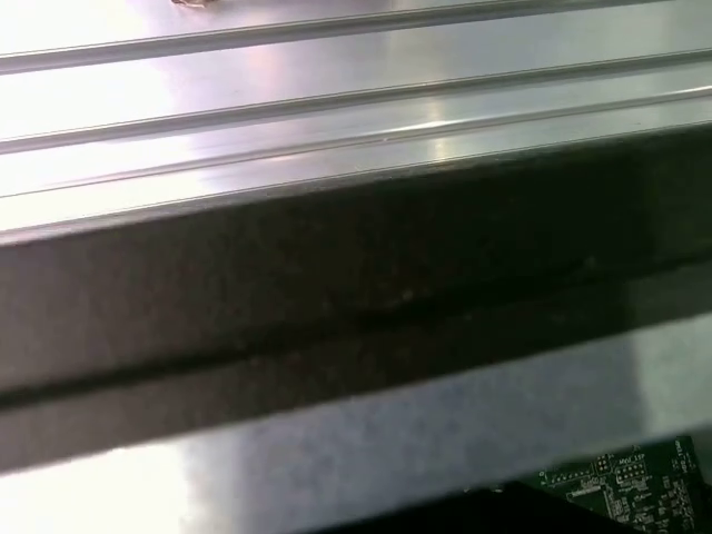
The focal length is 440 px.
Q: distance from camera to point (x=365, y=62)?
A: 21.6 centimetres
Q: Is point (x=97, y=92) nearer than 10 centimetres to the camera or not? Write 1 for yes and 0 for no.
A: 0
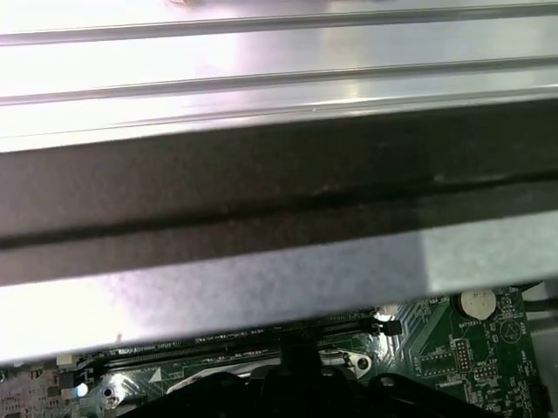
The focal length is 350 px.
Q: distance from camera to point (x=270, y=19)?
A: 22.4 centimetres
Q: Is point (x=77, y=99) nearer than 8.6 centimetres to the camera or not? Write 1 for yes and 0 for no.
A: 0
